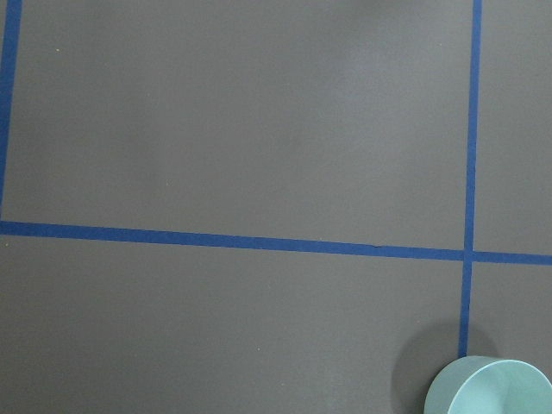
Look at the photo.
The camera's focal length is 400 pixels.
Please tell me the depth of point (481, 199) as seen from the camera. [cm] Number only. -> 38.4
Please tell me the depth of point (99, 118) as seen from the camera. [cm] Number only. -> 30.6
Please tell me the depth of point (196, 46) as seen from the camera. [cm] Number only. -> 32.4
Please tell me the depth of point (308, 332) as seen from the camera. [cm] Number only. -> 34.2
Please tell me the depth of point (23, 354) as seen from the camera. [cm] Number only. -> 29.2
